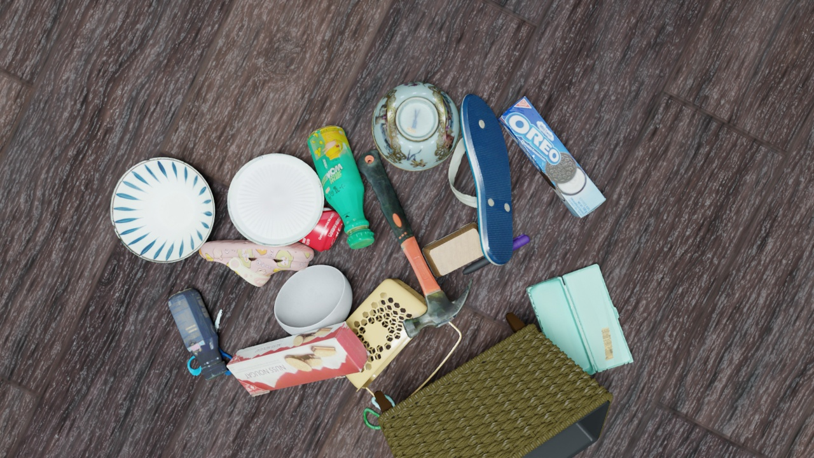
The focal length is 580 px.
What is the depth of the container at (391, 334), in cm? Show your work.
Endpoints: (420, 294), (346, 377)
Real size ≈ 18.8 cm
Size in the image = sqrt((420 - 346)^2 + (377 - 294)^2) = 111 px
Depth = focal length * real size / size in the image = 580 * 18.8 / 111 = 98.2 cm
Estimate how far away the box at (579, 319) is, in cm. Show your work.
Endpoints: (563, 275), (597, 372)
Real size ≈ 18.3 cm
Size in the image = sqrt((597 - 563)^2 + (372 - 275)^2) = 103 px
Depth = focal length * real size / size in the image = 580 * 18.3 / 103 = 103.0 cm
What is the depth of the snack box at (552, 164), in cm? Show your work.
Endpoints: (510, 107), (592, 211)
Real size ≈ 22.9 cm
Size in the image = sqrt((592 - 510)^2 + (211 - 107)^2) = 132 px
Depth = focal length * real size / size in the image = 580 * 22.9 / 132 = 100.6 cm
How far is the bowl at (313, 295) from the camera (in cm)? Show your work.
Endpoints: (274, 300), (352, 300)
Real size ≈ 13.3 cm
Size in the image = 352 - 274 = 78 px
Depth = focal length * real size / size in the image = 580 * 13.3 / 78 = 98.9 cm
